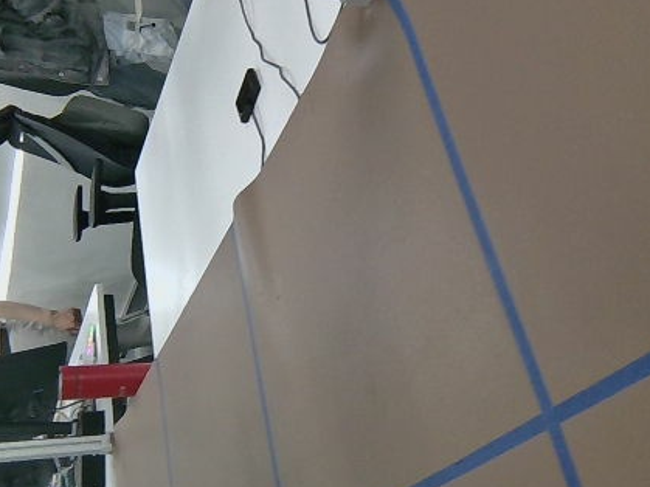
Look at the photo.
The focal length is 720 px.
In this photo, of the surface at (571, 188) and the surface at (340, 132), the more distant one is the surface at (340, 132).
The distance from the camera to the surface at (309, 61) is 37.8 inches.
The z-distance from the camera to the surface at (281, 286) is 29.7 inches.
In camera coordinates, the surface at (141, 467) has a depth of 49.7 inches.
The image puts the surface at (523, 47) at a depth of 17.5 inches.
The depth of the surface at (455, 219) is 19.6 inches.
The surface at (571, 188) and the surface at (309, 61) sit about 24.2 inches from each other.
